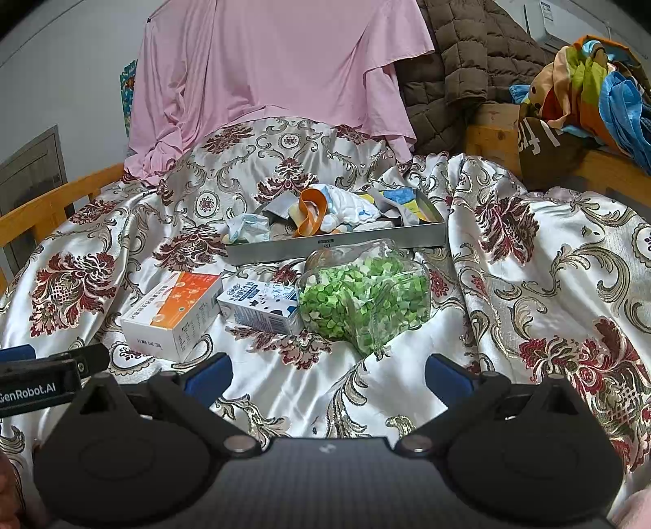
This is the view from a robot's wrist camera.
- i need the depth for the pink cloth at (281, 68)
- The camera is separated from the pink cloth at (281, 68) by 96.0cm.
- distance from camera to the surface at (415, 311)?
- The surface at (415, 311) is at a depth of 29.2cm.
- I need to know: is the surface at (459, 54) over 100cm from the camera? Return a boolean.
- false
- How far would I have to move to get from the surface at (459, 54) to the surface at (86, 209) in a straight line?
- Straight-line distance, the surface at (459, 54) to the surface at (86, 209): 101.2cm.
- Estimate depth: the surface at (500, 112).
- The distance between the lens and the surface at (500, 112) is 59.9cm.
- How far does the camera sit from the surface at (327, 83)?
- Relative to the camera, the surface at (327, 83) sits at a depth of 101.0cm.
- Depth of the surface at (86, 209) from the viewer?
- The surface at (86, 209) lies at roughly 50.7cm from the camera.
